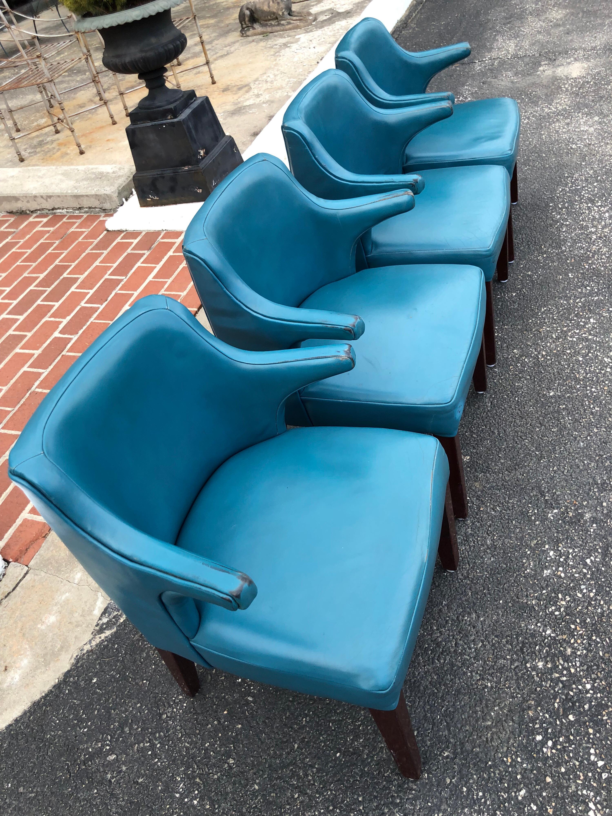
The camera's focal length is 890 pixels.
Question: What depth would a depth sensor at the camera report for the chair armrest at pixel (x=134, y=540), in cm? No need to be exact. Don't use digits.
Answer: one hundred thirty-nine centimetres

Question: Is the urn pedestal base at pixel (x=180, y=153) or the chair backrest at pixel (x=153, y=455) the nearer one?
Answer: the chair backrest

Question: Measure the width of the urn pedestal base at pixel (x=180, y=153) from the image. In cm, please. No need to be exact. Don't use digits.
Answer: forty-two centimetres

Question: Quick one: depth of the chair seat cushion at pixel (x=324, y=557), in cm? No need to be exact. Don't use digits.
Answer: one hundred fifty-three centimetres

